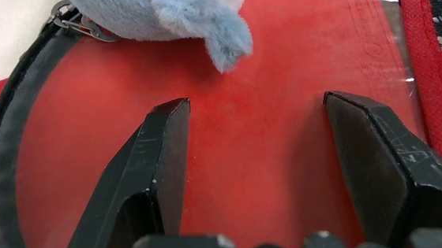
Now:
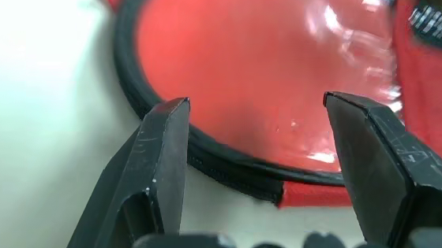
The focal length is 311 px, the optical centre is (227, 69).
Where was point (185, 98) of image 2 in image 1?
on the gripper
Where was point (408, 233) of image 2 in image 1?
on the gripper
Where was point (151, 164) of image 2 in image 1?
on the gripper
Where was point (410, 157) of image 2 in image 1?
on the gripper
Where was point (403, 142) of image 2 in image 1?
on the gripper
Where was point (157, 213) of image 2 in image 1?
on the gripper
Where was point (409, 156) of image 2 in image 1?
on the gripper
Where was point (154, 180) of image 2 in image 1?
on the gripper
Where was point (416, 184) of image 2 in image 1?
on the gripper
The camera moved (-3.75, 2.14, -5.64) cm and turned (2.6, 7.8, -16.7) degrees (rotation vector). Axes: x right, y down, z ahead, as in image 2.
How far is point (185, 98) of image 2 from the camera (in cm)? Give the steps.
Match in image 1: it moves with the camera, so can't triangulate
Estimated depth ≈ 10.1 cm
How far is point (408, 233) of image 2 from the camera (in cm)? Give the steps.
Match in image 1: it moves with the camera, so can't triangulate
Estimated depth ≈ 6.3 cm
